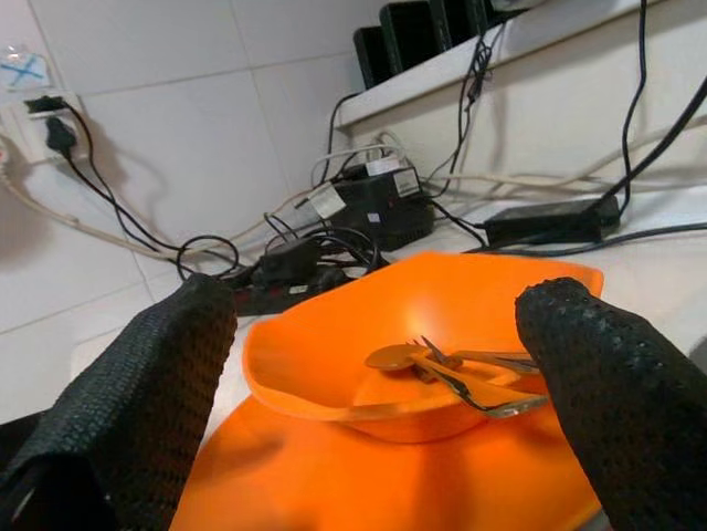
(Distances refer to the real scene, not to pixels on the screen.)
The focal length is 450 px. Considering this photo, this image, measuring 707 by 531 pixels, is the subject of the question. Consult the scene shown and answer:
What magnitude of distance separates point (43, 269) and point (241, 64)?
447 millimetres

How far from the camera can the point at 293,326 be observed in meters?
0.30

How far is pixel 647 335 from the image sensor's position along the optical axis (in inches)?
2.72

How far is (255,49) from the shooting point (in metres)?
0.77

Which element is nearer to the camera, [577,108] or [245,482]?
[245,482]

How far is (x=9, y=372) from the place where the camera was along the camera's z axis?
620 millimetres

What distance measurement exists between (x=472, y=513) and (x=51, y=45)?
2.508ft

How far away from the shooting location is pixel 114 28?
0.66m

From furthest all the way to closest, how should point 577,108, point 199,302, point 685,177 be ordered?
point 577,108 → point 685,177 → point 199,302

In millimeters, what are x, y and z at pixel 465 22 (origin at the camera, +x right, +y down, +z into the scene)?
(159, -337, 622)

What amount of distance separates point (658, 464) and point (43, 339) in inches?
29.88

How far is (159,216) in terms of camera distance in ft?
2.29

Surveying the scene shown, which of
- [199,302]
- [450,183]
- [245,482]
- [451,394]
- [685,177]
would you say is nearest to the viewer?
[199,302]

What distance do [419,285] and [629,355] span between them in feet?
0.86

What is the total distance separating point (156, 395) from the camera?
0.212ft

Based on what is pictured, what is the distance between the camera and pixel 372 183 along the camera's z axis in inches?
25.27

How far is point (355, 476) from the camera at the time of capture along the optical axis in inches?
8.63

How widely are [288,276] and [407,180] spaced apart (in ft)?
0.83

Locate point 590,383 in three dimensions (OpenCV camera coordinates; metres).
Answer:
(0.040, 0.020, 0.074)

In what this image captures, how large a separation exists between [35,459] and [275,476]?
205 millimetres

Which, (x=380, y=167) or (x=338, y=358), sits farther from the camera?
(x=380, y=167)

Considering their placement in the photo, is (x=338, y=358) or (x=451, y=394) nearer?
(x=451, y=394)

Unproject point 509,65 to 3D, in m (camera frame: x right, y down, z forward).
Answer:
(0.190, -0.236, 0.532)
